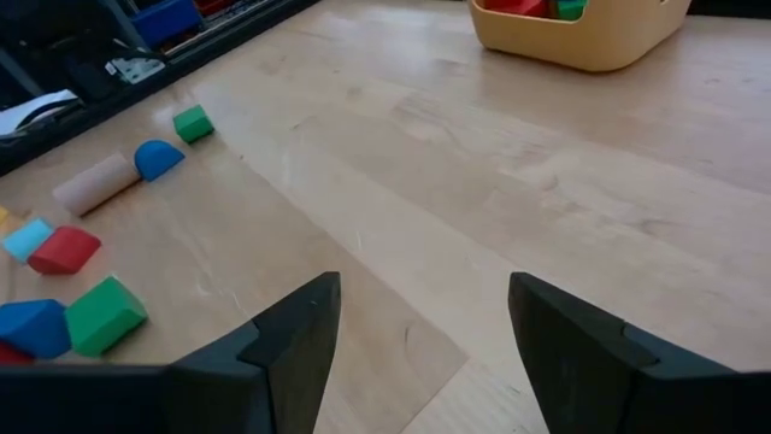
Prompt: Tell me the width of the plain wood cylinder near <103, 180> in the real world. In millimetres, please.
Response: 29 millimeters

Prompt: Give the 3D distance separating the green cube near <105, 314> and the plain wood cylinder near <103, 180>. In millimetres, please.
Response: 175 millimeters

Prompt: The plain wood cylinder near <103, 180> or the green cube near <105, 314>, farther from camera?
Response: the plain wood cylinder

